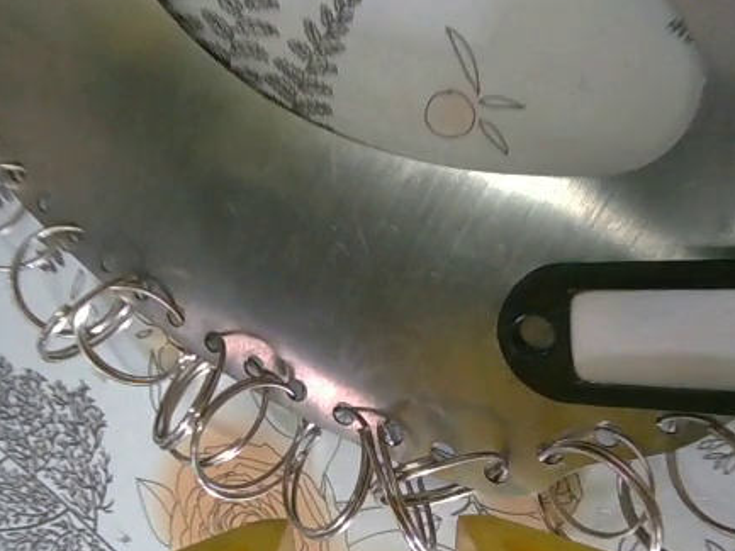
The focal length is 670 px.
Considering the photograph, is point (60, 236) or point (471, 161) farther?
point (60, 236)

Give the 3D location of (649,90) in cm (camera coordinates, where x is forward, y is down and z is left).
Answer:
(10.1, -2.8, -4.3)

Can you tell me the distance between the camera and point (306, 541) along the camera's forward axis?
0.425 ft

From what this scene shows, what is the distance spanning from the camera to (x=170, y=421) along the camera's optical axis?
0.448ft

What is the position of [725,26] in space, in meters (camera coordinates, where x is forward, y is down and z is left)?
(0.097, -0.036, -0.052)

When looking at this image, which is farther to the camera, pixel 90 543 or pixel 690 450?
pixel 90 543

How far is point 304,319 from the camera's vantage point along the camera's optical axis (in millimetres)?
124

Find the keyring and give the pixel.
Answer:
[367,473]

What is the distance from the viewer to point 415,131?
0.373 feet

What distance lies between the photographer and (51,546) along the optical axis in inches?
6.02

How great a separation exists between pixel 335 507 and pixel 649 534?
0.06m

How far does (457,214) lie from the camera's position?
0.370ft

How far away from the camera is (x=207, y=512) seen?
137 mm

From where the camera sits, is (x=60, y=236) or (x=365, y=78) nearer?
(x=365, y=78)

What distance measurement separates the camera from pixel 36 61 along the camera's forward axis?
0.14 metres

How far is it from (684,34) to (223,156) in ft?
0.26

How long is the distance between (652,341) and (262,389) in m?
0.07

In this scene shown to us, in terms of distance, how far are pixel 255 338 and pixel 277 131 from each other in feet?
0.13

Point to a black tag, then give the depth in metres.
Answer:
[669,338], 0.095 metres
